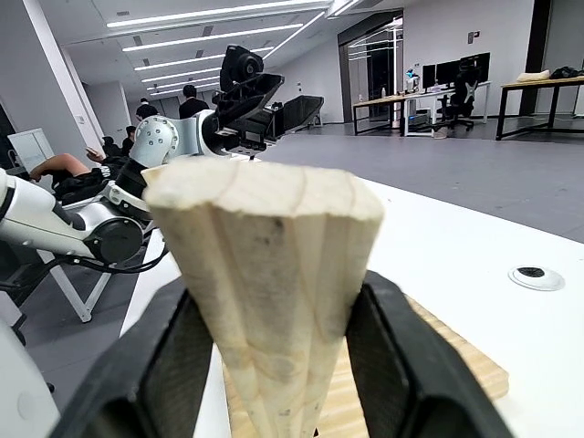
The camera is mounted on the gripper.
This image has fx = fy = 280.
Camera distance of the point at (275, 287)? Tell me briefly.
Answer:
Its depth is about 65 millimetres.
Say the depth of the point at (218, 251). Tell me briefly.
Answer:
Estimated at 61 millimetres.
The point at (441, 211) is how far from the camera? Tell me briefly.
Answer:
Close to 563 millimetres.
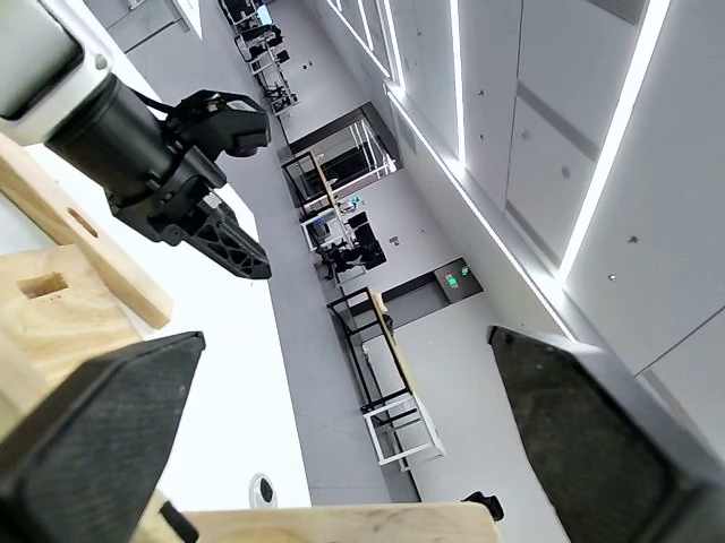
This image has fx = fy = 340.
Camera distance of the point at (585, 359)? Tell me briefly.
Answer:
Its depth is about 65 millimetres.
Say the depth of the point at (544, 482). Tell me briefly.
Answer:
Estimated at 74 millimetres.
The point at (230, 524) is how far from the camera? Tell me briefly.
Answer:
Close to 202 millimetres.
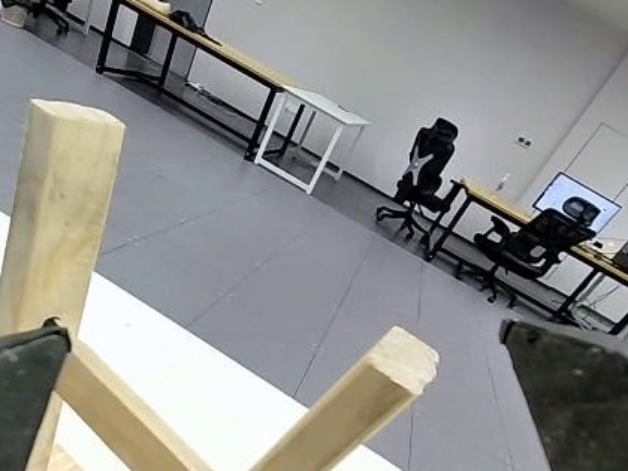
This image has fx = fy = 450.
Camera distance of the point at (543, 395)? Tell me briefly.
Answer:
Its depth is about 80 millimetres.
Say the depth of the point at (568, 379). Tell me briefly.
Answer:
Estimated at 73 millimetres.
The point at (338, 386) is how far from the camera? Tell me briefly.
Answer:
Close to 102 millimetres.
